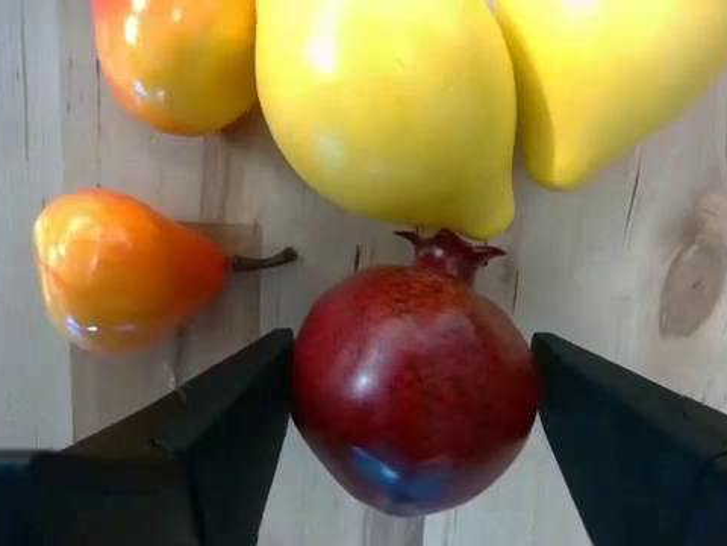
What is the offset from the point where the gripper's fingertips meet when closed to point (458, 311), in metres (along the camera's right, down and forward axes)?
(0.005, -0.013, -0.024)

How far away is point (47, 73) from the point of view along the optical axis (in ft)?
0.344

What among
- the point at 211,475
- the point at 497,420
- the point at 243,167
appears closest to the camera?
the point at 211,475

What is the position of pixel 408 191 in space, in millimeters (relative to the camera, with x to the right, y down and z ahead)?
(7, -14, 82)

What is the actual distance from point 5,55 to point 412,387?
4.25 inches

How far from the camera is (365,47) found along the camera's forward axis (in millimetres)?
73

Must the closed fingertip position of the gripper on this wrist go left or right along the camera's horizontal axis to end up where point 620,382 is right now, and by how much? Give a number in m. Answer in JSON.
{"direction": "right", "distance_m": 0.030}

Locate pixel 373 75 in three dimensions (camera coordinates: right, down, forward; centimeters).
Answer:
(0.1, -2.9, 7.3)

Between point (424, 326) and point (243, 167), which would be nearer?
point (424, 326)

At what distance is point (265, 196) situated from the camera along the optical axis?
11.2cm

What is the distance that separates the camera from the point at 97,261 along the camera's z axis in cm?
9.0

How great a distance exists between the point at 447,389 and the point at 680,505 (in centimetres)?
3.4

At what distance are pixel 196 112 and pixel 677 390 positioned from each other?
0.135 metres

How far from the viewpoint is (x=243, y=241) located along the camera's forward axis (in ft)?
0.372

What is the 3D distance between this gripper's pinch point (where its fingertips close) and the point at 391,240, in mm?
29

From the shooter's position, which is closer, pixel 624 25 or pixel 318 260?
pixel 624 25

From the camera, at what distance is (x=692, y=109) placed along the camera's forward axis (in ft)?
0.382

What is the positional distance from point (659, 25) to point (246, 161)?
3.22 inches

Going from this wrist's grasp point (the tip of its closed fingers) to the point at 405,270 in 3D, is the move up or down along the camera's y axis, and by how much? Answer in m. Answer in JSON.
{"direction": "up", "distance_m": 0.020}

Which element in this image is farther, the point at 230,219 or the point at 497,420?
the point at 230,219

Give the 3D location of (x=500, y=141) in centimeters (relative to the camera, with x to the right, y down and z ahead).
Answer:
(2.3, -2.2, 8.3)

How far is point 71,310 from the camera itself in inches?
3.55

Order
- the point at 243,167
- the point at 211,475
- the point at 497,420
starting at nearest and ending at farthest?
the point at 211,475 → the point at 497,420 → the point at 243,167

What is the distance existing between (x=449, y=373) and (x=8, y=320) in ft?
0.330

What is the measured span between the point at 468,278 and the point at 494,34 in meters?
0.047

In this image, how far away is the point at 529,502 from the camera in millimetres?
129

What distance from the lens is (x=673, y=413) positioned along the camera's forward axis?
68mm
